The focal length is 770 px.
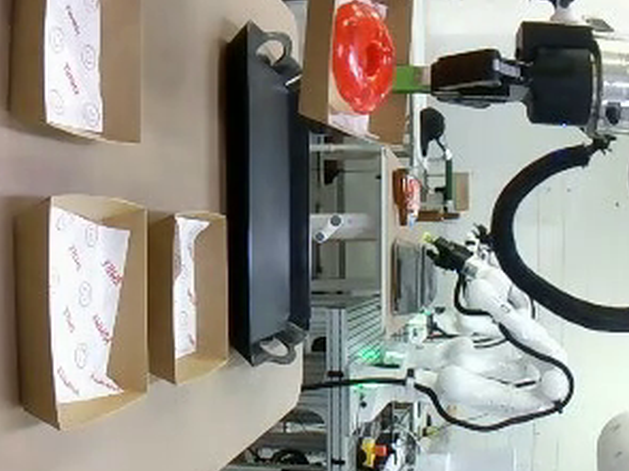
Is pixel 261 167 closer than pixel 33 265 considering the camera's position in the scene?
No

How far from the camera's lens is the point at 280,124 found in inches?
40.73

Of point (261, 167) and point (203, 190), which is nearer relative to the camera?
point (203, 190)

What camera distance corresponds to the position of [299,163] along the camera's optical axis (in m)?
1.13

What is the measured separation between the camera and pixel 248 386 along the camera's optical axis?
89.5cm

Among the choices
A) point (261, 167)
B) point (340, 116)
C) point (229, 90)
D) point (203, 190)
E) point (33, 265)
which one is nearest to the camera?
point (33, 265)

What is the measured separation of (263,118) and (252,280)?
0.666 feet

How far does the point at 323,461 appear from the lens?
2528 millimetres

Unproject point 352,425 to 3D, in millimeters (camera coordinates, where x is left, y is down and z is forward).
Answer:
(-132, 638, 2550)

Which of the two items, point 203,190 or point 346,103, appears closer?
point 346,103

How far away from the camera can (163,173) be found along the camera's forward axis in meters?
0.67

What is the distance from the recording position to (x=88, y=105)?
0.55 meters

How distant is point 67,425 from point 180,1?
16.75 inches

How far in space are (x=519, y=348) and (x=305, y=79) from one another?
6.880 ft

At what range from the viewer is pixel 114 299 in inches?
22.55

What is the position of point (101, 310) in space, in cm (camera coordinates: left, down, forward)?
(15.8, 5.3, 55.5)

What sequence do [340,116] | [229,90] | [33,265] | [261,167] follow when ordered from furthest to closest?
1. [261,167]
2. [229,90]
3. [340,116]
4. [33,265]

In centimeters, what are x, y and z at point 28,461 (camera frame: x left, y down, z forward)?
(18.2, 14.0, 45.1)

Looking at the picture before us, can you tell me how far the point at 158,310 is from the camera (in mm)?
628

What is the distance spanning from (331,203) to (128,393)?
251.1cm

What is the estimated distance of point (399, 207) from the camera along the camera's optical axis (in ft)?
9.09

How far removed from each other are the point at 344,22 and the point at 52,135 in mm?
233

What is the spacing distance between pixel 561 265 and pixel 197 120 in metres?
4.30
